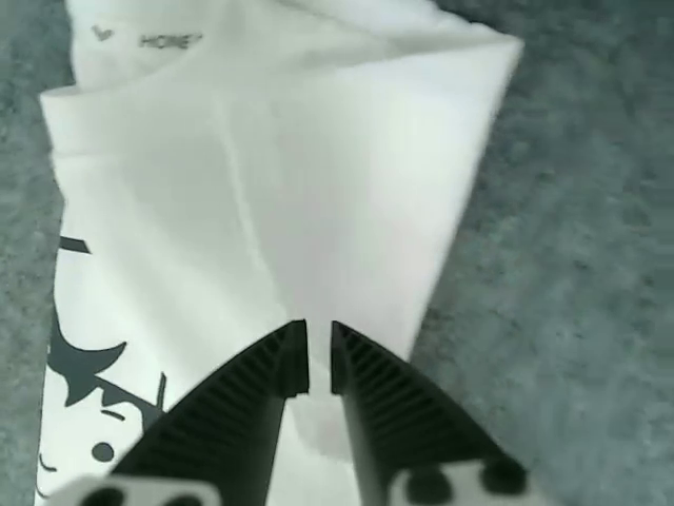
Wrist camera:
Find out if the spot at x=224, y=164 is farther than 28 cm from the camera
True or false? False
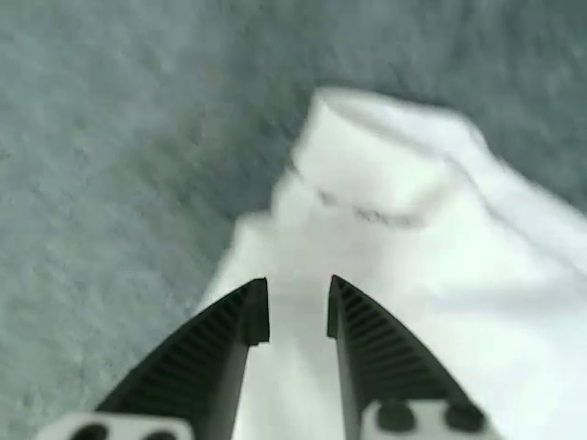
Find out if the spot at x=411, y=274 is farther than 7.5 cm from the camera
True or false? True
